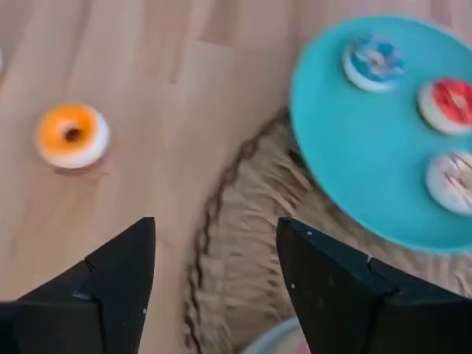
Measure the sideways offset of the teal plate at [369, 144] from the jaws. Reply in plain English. The side-to-side move that centers the gripper on the teal plate at [369, 144] is 133 mm right.
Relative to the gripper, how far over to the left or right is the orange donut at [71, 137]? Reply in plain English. Compared with the fingertips, the orange donut at [71, 137] sits off to the side by 96 mm left.
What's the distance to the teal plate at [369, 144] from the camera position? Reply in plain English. The teal plate at [369, 144] lies at roughly 264 mm from the camera.
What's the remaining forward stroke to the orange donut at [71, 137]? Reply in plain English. The along-axis distance from the fingertips to the orange donut at [71, 137] works out to 131 mm.
